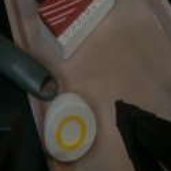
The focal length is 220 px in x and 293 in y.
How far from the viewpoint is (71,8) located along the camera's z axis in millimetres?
183

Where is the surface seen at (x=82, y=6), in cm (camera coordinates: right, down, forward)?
(-0.3, -5.2, 18.9)

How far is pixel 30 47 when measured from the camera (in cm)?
20.3

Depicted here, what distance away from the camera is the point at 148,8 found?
0.218 m

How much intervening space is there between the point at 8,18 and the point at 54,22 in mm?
57

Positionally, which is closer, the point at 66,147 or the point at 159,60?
the point at 66,147

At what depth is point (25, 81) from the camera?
0.164 m

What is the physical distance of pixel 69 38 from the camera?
0.186 metres

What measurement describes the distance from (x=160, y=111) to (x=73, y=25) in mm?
92

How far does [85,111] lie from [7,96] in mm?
78

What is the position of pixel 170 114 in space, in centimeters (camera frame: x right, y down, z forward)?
(7.0, 1.8, 18.5)

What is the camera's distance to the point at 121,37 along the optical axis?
0.207m

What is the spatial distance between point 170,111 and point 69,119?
8.9 centimetres

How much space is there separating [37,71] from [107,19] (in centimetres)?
8.7

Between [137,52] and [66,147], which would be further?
[137,52]

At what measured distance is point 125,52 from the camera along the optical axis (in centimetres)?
20.2

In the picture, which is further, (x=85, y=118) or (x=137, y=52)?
(x=137, y=52)

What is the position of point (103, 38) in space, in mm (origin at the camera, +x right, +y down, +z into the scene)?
(17, -33, 207)

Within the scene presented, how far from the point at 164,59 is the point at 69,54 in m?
0.087

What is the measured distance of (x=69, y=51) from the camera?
0.636ft

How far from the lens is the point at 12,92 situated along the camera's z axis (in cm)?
18.8
